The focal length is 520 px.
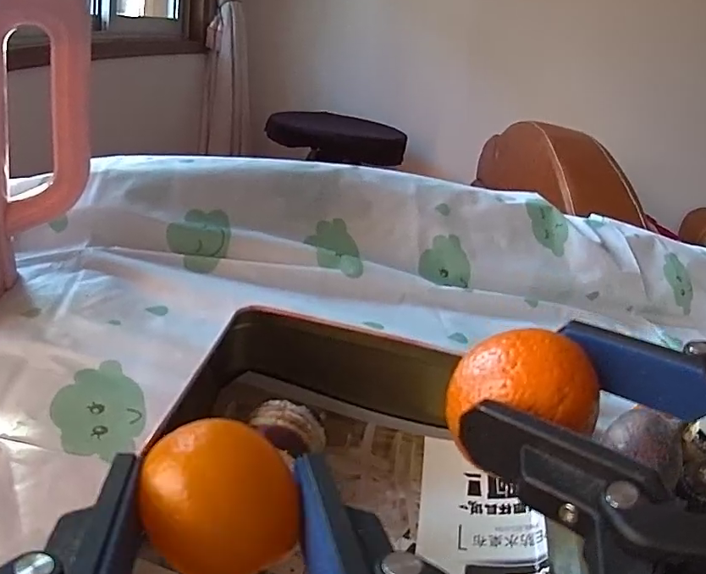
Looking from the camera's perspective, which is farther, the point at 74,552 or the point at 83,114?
the point at 83,114

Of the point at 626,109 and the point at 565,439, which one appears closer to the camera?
the point at 565,439

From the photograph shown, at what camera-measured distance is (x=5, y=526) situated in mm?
138

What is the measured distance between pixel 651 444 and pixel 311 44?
8.116 feet

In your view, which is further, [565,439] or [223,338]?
[223,338]

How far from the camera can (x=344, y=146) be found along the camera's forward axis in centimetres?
202.3

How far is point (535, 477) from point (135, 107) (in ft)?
6.133

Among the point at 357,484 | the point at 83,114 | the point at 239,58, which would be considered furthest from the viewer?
the point at 239,58

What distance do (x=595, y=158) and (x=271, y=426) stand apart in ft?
4.926

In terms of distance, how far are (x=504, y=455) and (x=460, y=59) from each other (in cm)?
248.3

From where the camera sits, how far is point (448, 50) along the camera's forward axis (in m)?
2.268

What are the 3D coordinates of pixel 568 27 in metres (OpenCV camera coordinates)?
(1.106, -1.230, 2.120)

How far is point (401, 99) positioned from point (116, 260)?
7.526 feet

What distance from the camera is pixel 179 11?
1.922 meters

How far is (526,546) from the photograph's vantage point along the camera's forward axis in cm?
18.4

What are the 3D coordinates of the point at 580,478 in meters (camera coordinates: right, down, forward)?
(0.050, 0.037, 0.096)

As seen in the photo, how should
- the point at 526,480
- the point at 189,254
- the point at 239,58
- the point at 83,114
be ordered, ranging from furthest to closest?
the point at 239,58, the point at 189,254, the point at 83,114, the point at 526,480

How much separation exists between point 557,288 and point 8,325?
1.345 feet

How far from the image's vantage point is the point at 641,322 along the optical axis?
1.417 ft

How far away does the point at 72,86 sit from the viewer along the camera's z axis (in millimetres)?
258

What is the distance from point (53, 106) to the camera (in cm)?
25.9

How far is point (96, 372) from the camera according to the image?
0.747 ft

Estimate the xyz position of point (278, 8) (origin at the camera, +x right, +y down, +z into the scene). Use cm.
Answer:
(-28.1, -137.2, 226.7)
